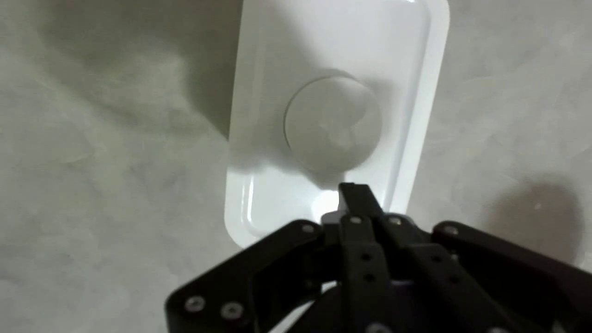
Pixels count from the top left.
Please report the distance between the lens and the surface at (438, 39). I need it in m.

That's 0.172 m.

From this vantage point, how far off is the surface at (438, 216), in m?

About 0.391 m from the camera.

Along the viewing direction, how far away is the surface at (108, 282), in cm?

38.1 cm, roughly.

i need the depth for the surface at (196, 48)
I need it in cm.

About 32.0 cm from the camera.

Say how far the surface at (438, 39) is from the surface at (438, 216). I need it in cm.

~26.6 cm

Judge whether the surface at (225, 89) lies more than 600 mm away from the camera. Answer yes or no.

no

